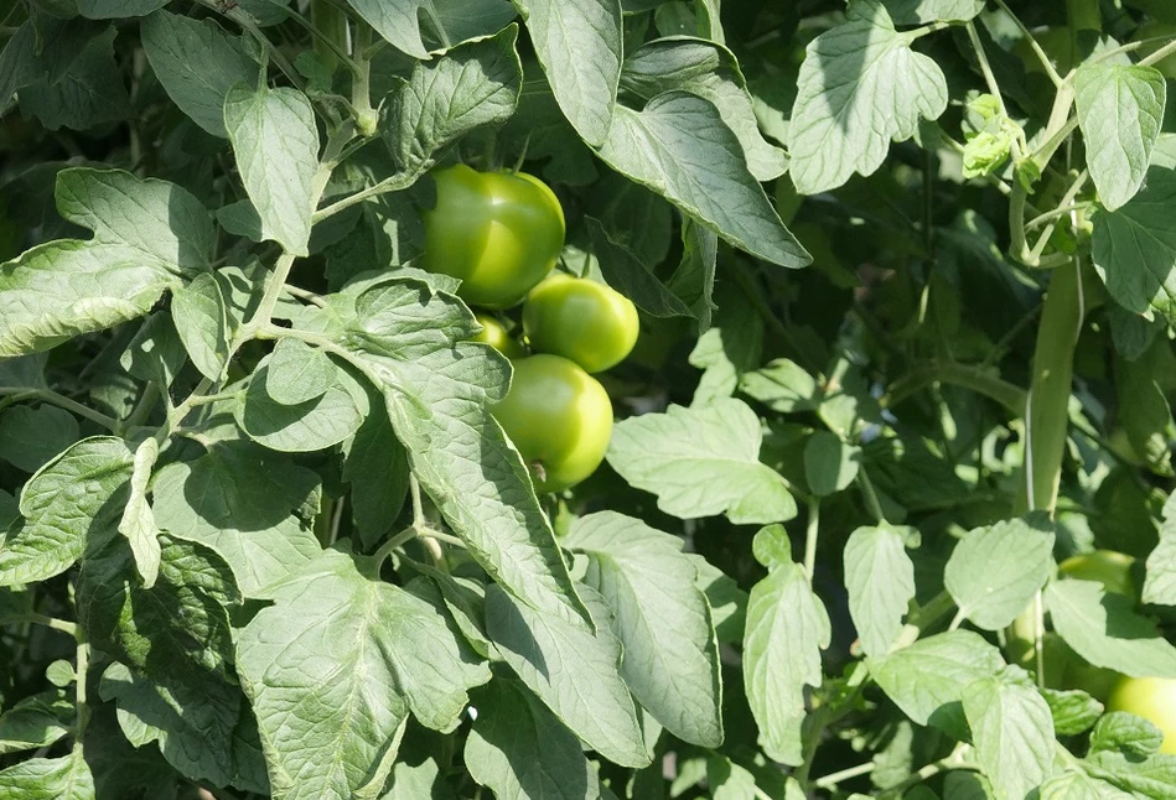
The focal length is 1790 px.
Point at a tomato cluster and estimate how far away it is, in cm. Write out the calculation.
Position in the image: (554, 316)
Edges: (470, 167), (594, 469)
Size in the image = √((594 - 470)² + (469 - 167)²) = 326 px
Actual size ≈ 14.9 cm
Distance from the camera = focal length × actual size / size in the image = 1790 × 14.9 / 326 = 81.8 cm
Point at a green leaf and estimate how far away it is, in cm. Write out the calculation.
Position in the image: (456, 429)
Edges: (377, 282), (555, 612)
Size in the image = √((555 - 377)² + (612 - 282)²) = 375 px
Actual size ≈ 14.2 cm
Distance from the camera = focal length × actual size / size in the image = 1790 × 14.2 / 375 = 67.8 cm
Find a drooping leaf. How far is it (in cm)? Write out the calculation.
Position in the image: (702, 463)
Edges: (612, 431), (793, 500)
Size in the image = √((793 - 612)² + (500 - 431)²) = 194 px
Actual size ≈ 10.0 cm
Distance from the camera = focal length × actual size / size in the image = 1790 × 10.0 / 194 = 92.3 cm
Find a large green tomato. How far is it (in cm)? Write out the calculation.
Position in the image: (492, 233)
Edges: (433, 176), (544, 276)
Size in the image = √((544 - 433)² + (276 - 176)²) = 149 px
Actual size ≈ 6.6 cm
Distance from the camera = focal length × actual size / size in the image = 1790 × 6.6 / 149 = 79.3 cm
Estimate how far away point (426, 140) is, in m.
0.693
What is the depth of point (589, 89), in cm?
66.9
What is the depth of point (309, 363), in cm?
67.0
